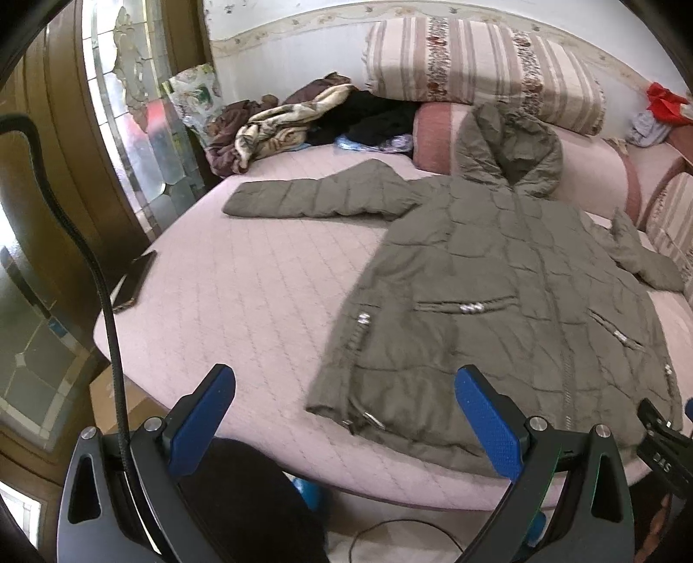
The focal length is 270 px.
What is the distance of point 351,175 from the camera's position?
529 millimetres

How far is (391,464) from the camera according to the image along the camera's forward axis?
0.213 meters

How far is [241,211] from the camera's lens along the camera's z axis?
1.720ft

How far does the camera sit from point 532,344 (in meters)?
0.236

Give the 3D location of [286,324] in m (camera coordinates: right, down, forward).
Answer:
(-0.073, 0.043, 0.328)

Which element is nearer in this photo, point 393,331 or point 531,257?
point 393,331

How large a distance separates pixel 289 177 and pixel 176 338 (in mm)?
502

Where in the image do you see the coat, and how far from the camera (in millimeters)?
[497, 285], 306 millimeters

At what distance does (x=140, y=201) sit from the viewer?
0.736 m

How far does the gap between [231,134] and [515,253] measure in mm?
913

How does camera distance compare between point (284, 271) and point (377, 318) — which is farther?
point (284, 271)

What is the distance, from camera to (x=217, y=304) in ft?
1.184

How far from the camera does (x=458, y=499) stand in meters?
0.184

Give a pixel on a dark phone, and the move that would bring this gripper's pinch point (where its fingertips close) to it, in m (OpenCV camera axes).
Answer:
[134,279], offset (-0.423, -0.057, 0.279)

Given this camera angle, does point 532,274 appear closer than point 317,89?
Yes

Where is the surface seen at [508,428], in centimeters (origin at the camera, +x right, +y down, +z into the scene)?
(5.0, 4.3, 6.3)

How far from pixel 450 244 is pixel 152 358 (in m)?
0.474

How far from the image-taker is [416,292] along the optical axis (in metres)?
0.317

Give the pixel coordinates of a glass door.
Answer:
(143, 121)

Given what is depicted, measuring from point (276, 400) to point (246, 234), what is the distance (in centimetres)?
33.7
